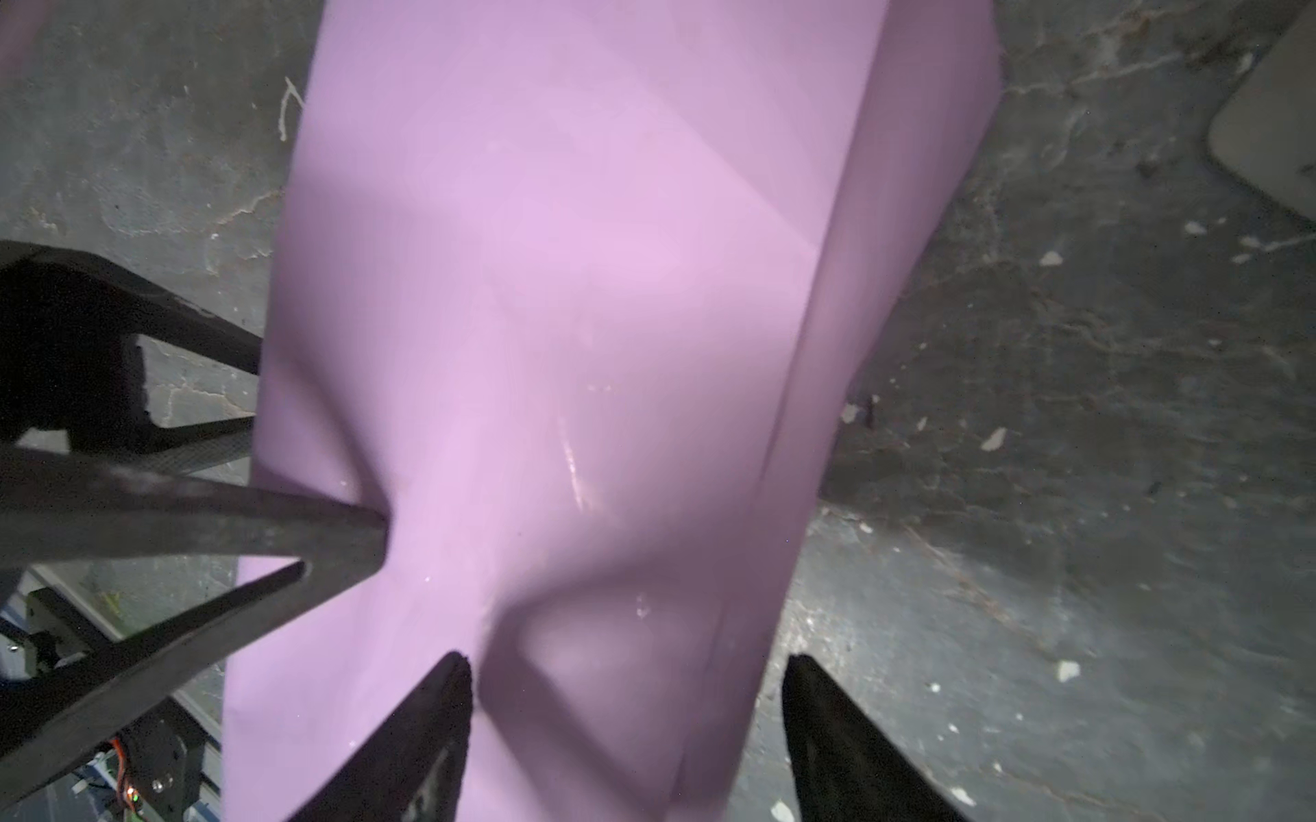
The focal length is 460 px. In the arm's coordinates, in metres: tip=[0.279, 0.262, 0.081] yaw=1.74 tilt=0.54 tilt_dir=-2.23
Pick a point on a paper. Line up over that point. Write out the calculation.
Paper: pixel (570, 285)
Going straight down, the gripper lands at: (625, 674)
Error right in the picture ≈ -0.004 m
Error up in the picture ≈ 0.071 m
Picture right, in the arm's axes = (cos(yaw), sin(yaw)) = (cos(1.74), sin(1.74)) = (-0.168, 0.986)
Picture up, in the arm's axes = (-sin(yaw), cos(yaw)) = (-0.986, -0.168)
Move = error right · picture right + error up · picture up = -0.004 · (-0.168, 0.986) + 0.071 · (-0.986, -0.168) = (-0.069, -0.016) m
New position = tip + move = (0.279, 0.262) + (-0.069, -0.016) = (0.210, 0.246) m
Distance to move = √((-0.069)² + (-0.016)²) = 0.071 m
Lined up already (within 0.02 m)? 0.071 ≥ 0.02, so no
